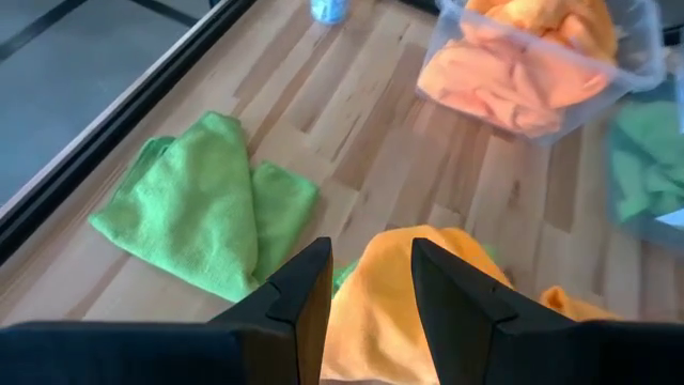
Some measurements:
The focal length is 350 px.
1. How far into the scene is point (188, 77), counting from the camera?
45.2 cm.
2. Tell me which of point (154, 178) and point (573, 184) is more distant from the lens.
Point (573, 184).
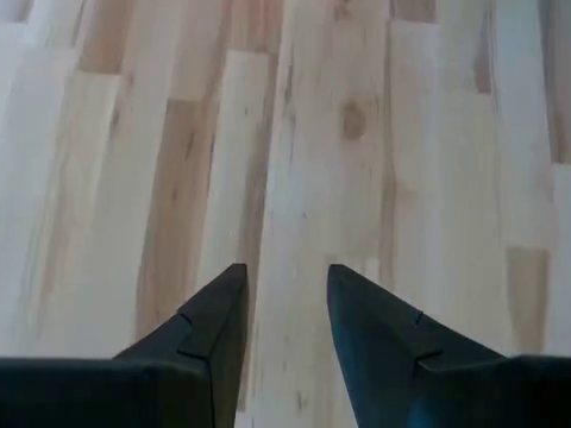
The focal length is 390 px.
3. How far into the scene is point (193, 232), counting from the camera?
28.6 cm.
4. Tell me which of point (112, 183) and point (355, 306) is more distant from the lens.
Point (112, 183).
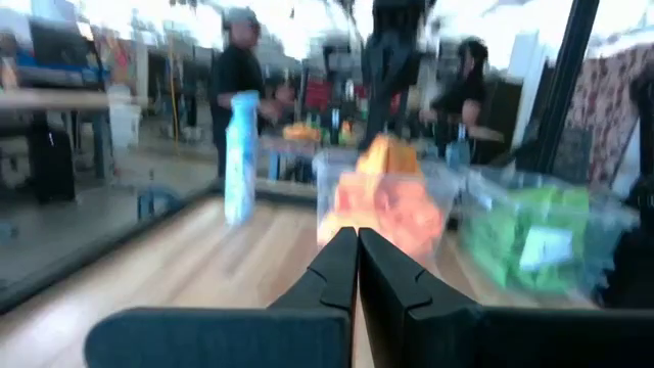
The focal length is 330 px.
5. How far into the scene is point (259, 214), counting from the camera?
71.9 cm.
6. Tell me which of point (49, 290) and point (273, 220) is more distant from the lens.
Point (273, 220).
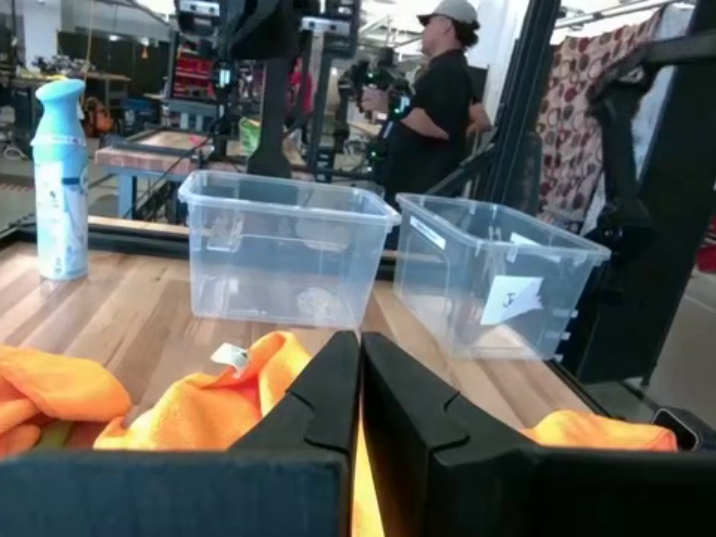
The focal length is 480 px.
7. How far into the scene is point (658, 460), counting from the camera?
3.9 cm.
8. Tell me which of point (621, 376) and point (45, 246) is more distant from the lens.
Point (621, 376).
